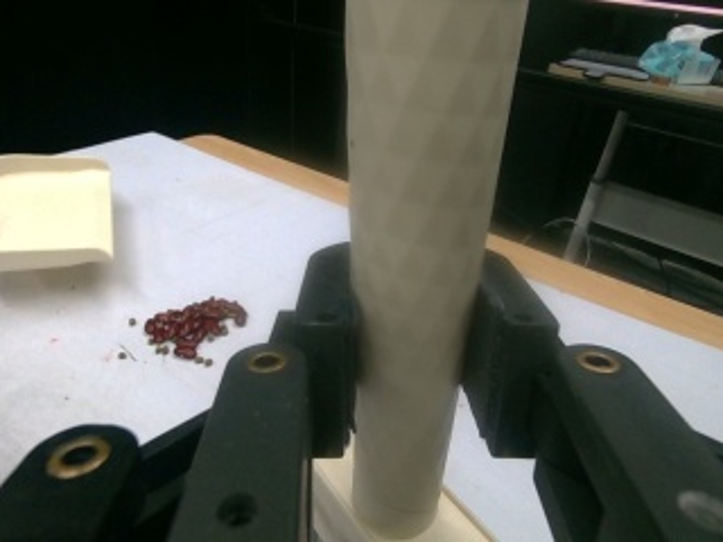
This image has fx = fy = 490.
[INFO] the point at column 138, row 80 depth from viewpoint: 1.205 meters.
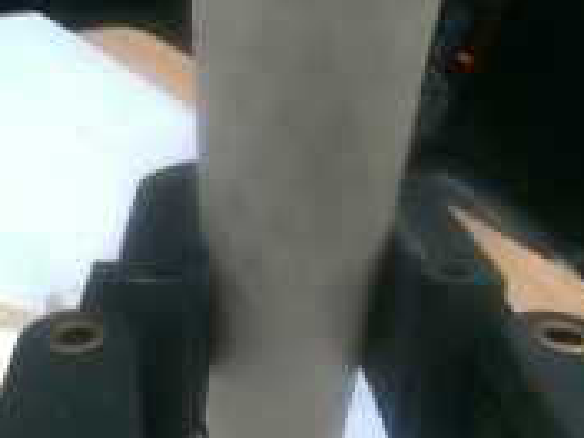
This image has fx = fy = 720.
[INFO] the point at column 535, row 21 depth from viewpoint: 1.765 meters.
